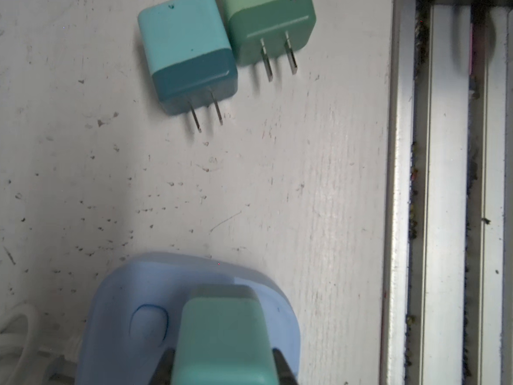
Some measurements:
Q1. When the teal plug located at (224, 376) is the comparison point, does the pale blue rounded socket block located at (181, 25) sit closer to the camera or farther from it?
A1. farther

Q2. Does the pale blue rounded socket block located at (181, 25) measure narrower than 6 cm? Answer yes or no.
A2. yes

Q3. Within the camera frame, is the pale blue rounded socket block located at (181, 25) situated up or down from the teal plug?
A3. up

